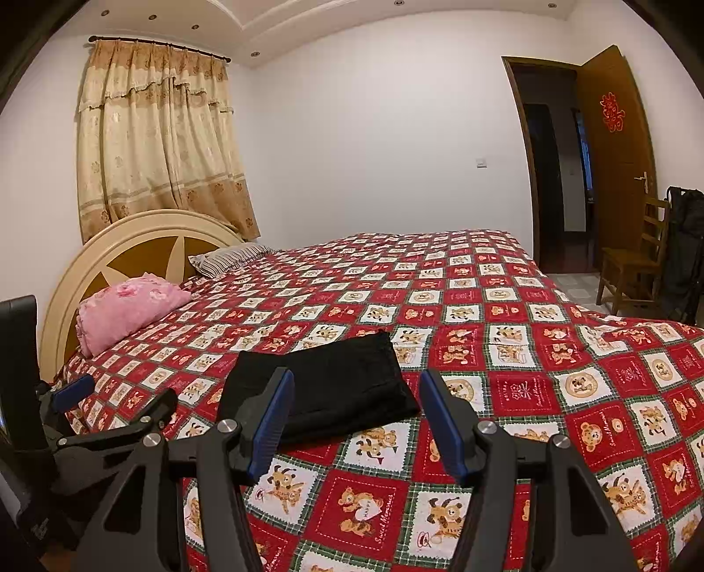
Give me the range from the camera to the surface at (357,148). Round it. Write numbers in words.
Two hundred fourteen centimetres

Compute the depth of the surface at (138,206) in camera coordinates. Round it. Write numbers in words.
One hundred twenty-three centimetres

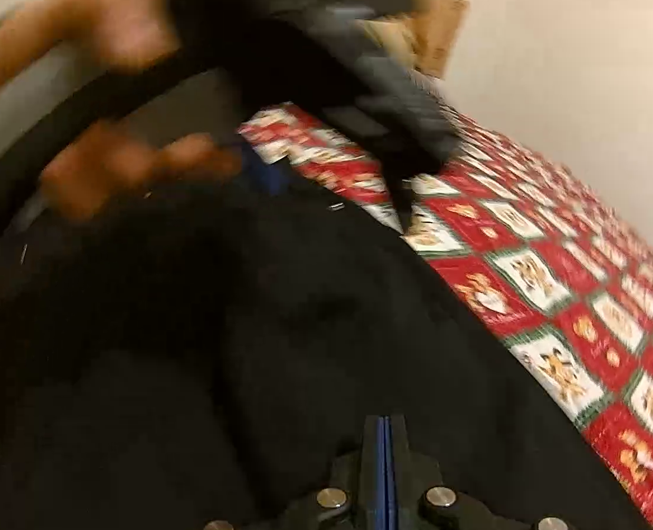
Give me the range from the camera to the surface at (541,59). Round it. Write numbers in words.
One hundred fifty-one centimetres

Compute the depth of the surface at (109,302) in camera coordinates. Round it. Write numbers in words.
Seventeen centimetres

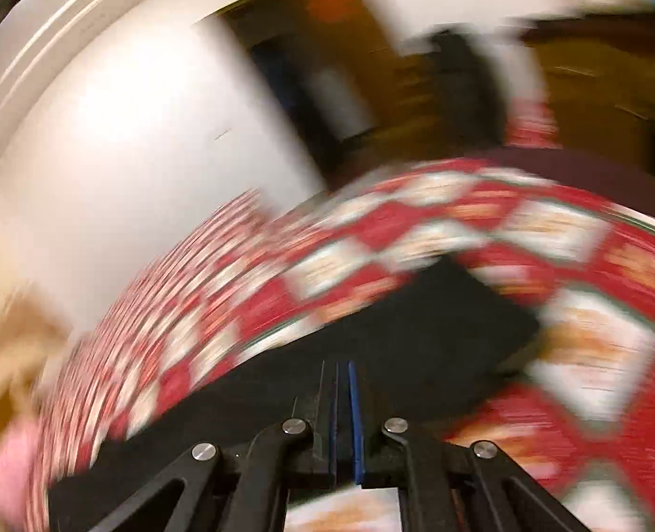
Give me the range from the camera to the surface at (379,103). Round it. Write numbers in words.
Two hundred five centimetres

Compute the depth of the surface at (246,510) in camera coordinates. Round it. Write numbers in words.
Four centimetres

